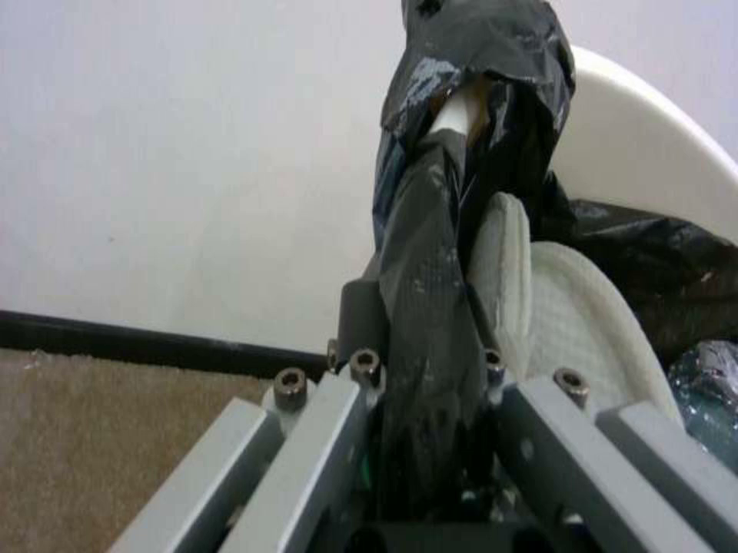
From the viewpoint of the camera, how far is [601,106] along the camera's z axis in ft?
0.53

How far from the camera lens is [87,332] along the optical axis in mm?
487

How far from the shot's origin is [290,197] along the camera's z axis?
39.9 cm

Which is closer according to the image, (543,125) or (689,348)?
(543,125)

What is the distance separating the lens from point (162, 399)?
0.52 metres

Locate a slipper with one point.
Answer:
(569, 307)

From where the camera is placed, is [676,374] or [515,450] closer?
[515,450]

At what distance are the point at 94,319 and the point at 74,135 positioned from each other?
22.6 centimetres

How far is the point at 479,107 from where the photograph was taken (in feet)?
0.43

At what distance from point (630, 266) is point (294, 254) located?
34.5 centimetres

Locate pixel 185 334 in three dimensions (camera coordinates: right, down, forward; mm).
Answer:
(-257, 61, 526)

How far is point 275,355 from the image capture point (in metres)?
0.57

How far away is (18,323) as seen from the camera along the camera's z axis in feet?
1.50

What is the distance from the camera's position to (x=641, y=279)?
18.8 cm

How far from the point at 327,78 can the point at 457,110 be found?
0.23m

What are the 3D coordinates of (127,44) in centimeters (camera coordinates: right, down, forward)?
(-19.0, -13.9, 29.4)

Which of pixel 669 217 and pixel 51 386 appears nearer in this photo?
pixel 669 217

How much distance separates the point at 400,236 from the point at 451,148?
1.23 inches
